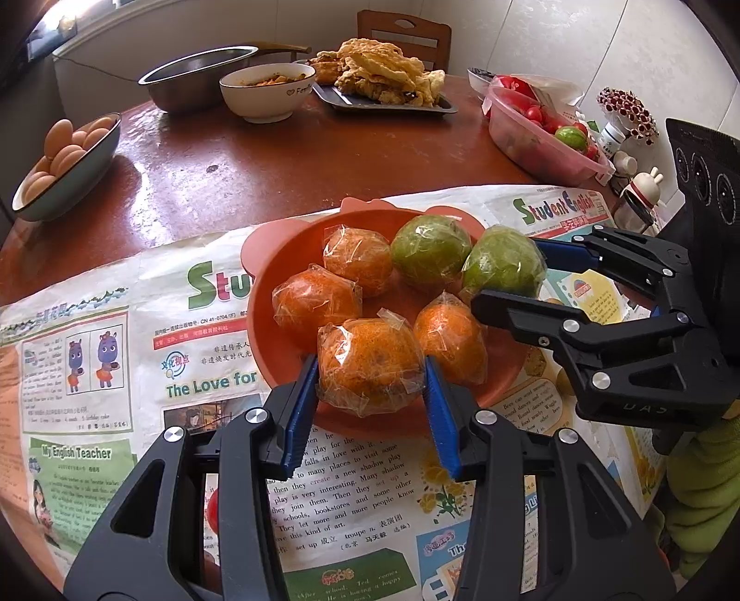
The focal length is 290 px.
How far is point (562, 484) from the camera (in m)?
0.046
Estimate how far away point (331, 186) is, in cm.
22.4
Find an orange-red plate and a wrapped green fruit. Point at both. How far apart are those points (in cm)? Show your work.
Orange-red plate: at (273, 259), depth ≈ 14.3 cm
Wrapped green fruit: at (430, 250), depth ≈ 13.7 cm
Difference across the image ≈ 8.0 cm
Depth difference = 14.3 - 13.7 = 0.6 cm
Total distance = sqrt(difference across the image^2 + depth difference^2) = sqrt(8.0^2 + 0.6^2) = 8.0 cm
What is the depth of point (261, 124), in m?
0.271
